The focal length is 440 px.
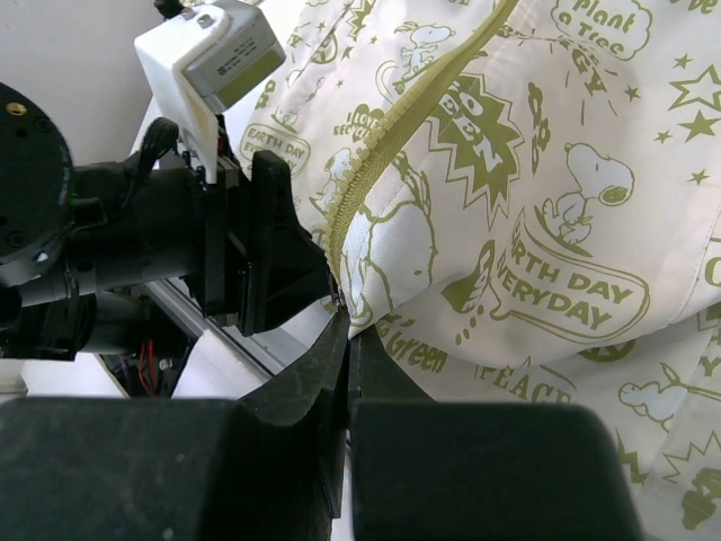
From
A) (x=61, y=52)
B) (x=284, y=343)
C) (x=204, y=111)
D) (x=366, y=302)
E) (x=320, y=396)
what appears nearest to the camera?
(x=320, y=396)

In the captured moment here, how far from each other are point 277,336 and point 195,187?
179 millimetres

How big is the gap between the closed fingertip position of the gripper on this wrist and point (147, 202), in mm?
122

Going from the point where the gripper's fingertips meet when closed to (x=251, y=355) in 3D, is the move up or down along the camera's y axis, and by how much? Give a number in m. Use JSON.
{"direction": "down", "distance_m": 0.056}

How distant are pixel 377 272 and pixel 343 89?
278mm

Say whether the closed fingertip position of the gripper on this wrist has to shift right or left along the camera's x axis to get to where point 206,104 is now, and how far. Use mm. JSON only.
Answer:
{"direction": "left", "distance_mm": 59}

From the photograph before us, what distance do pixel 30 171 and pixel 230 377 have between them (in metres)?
0.265

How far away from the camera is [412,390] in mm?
84

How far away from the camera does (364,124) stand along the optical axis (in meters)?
0.337

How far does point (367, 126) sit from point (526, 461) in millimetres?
327

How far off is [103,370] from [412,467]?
0.588m

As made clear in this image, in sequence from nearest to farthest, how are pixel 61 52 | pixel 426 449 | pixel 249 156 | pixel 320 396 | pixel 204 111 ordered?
pixel 426 449 < pixel 320 396 < pixel 204 111 < pixel 249 156 < pixel 61 52

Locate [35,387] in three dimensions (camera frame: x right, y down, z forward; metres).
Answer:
(-0.470, 0.168, 0.612)

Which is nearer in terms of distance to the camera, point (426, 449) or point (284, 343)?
point (426, 449)

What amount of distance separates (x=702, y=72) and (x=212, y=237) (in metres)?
0.240

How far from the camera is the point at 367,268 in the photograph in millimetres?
119

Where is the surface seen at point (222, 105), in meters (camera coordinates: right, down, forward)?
(-0.059, -0.065, 0.176)

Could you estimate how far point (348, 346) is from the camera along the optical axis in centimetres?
11.2

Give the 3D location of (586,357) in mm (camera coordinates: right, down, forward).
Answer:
(97, 41, 197)

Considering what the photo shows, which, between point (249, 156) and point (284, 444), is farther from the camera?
point (249, 156)

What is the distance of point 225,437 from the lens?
0.109 feet

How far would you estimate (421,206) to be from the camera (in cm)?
11.9

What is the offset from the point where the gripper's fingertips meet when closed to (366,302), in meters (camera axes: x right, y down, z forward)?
(0.005, -0.010, -0.030)

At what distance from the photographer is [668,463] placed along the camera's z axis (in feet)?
0.569

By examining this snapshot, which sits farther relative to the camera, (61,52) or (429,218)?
(61,52)

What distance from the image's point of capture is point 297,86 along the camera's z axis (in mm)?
376

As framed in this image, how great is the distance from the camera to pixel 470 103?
0.137m
